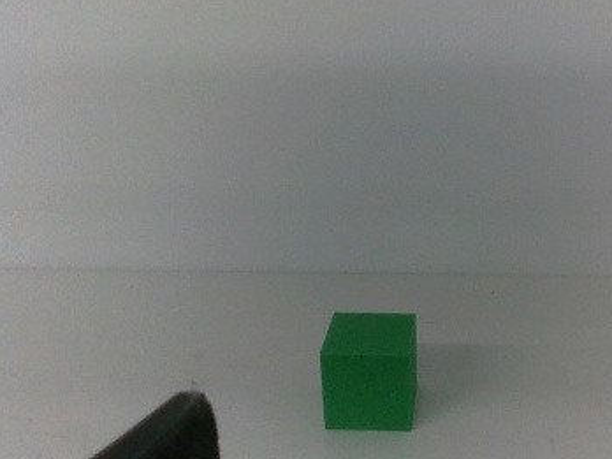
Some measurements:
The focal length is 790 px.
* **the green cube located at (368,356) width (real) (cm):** 5.3
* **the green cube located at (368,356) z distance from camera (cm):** 45.0
